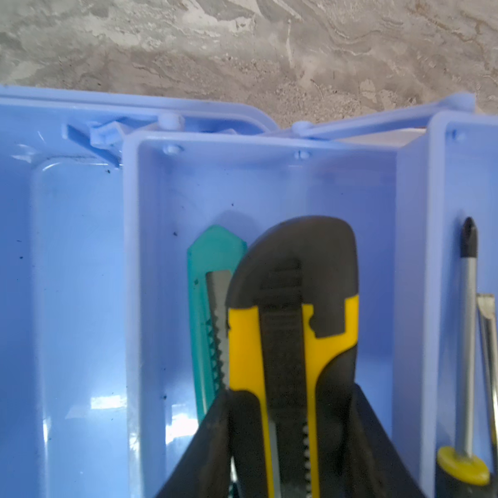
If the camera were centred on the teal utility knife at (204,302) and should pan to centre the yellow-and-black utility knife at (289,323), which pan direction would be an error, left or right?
Left.

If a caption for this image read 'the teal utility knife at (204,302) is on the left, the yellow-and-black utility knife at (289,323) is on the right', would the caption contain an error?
No.

